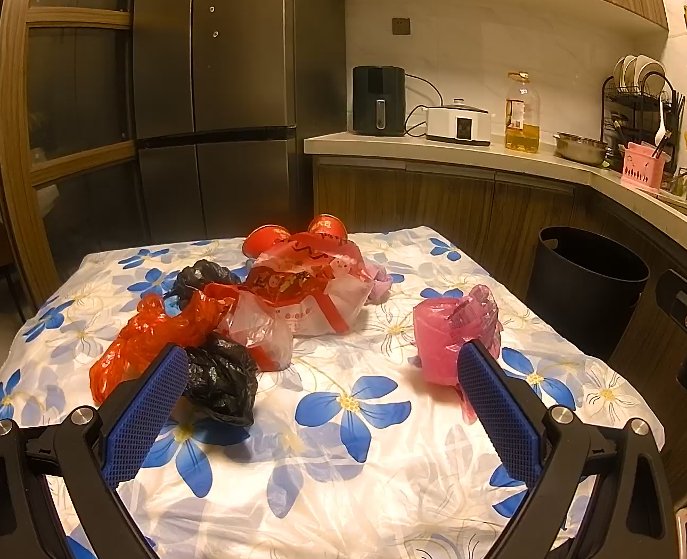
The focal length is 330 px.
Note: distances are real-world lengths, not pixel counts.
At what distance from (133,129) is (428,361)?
140.1cm

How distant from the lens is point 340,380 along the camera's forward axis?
31.0 centimetres

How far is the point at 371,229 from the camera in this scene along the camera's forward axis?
1124 millimetres

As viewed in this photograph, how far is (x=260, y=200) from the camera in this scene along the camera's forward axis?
1.04 meters

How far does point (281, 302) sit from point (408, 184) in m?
0.80

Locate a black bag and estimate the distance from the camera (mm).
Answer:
[219,379], 226 mm

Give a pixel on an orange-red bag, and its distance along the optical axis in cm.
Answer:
(147, 338), 24.1 cm

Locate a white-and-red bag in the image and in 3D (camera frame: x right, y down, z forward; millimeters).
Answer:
[305, 290], at (-40, 12, 348)

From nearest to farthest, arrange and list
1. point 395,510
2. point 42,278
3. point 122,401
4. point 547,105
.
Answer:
point 122,401 → point 395,510 → point 42,278 → point 547,105

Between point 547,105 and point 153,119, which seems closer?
point 153,119

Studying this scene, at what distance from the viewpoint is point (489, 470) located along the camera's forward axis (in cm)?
22.7

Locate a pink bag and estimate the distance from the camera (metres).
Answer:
(449, 333), 0.281 metres

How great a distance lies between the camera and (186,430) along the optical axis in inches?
9.08

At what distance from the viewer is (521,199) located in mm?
934

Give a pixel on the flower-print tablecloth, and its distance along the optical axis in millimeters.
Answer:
(353,451), 240 millimeters

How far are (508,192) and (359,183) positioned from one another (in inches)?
19.67

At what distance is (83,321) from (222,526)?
0.33 m

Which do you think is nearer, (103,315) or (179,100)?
(103,315)

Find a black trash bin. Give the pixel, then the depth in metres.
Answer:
(586, 280), 0.375 metres

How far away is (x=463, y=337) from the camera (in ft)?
0.91

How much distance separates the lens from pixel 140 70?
910mm

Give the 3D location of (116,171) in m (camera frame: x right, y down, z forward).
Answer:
(-0.960, -0.445, 1.099)

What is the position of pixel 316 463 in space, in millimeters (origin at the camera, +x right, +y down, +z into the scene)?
(-18, 143, 226)
